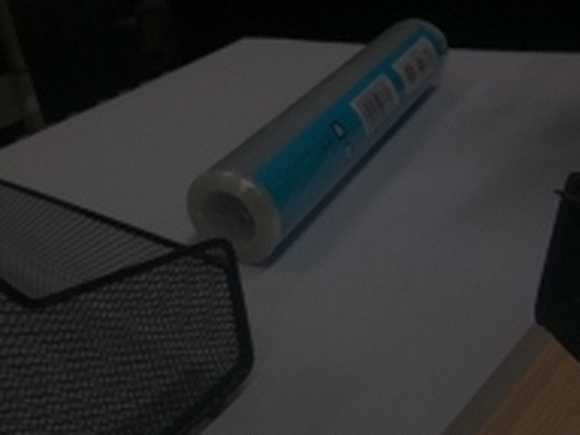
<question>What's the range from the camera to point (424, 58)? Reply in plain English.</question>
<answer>Approximately 0.506 meters.</answer>
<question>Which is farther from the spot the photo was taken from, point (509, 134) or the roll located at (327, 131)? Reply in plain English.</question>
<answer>Looks like point (509, 134).</answer>
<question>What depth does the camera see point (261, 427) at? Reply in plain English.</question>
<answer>About 0.262 meters from the camera.</answer>
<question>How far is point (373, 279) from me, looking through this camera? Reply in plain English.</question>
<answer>It's about 0.341 meters away.</answer>
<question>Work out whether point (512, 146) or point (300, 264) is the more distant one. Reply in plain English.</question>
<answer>I think point (512, 146).</answer>
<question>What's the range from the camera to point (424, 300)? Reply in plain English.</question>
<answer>Point (424, 300) sits about 0.324 meters away.</answer>
